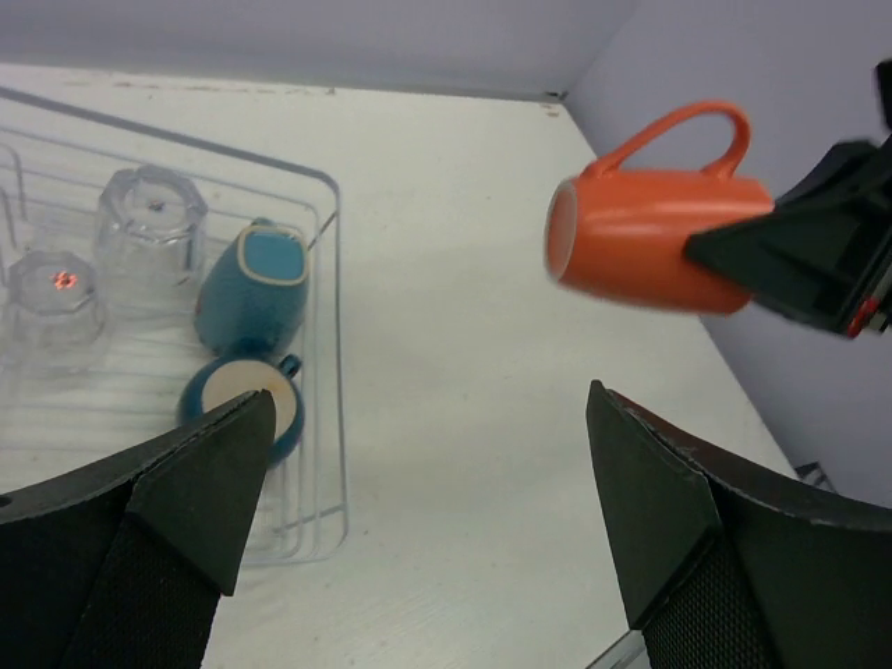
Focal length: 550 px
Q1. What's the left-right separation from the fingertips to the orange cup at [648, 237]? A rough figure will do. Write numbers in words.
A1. Right eleven centimetres.

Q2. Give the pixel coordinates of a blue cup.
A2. [254, 286]

